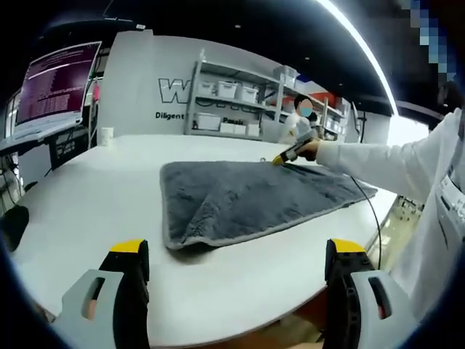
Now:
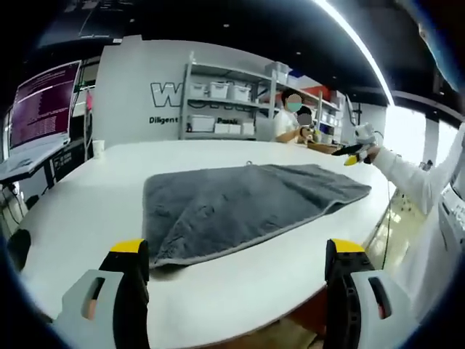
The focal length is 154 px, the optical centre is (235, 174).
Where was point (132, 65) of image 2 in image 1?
[142, 59]
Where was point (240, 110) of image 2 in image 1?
[246, 111]
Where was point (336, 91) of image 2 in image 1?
[342, 99]
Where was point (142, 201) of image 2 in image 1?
[159, 185]
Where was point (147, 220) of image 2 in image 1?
[167, 203]
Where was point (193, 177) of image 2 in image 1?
[210, 167]
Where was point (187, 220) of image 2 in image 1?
[215, 202]
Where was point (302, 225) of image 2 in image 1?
[322, 216]
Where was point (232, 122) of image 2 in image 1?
[238, 123]
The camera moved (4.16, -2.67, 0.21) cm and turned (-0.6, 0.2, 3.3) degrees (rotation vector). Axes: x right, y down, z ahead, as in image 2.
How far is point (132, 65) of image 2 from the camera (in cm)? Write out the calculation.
In image 1: (142, 59)
Lens distortion: too large to triangulate
Depth ≈ 172.7 cm
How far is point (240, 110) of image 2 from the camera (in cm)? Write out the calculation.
In image 1: (246, 111)
Lens distortion: small
With the camera's turn undone = (246, 111) rotated by (0.6, -0.2, -3.3) degrees = (242, 109)
Shift in x = 242 - 240 = 2 px, too small to triangulate
Depth ≈ 301.0 cm
